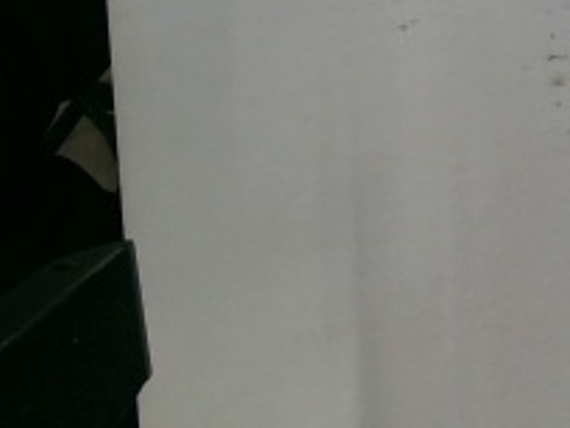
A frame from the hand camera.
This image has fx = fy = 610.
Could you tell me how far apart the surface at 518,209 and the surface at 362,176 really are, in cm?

6.6 centimetres.

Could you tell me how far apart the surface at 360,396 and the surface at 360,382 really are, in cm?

0.6 centimetres.

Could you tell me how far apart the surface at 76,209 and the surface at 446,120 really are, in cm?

26.4 centimetres.

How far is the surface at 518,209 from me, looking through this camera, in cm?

23.8 centimetres.

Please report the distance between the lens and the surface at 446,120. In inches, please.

9.6 inches.

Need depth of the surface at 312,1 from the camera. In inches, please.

9.9 inches.

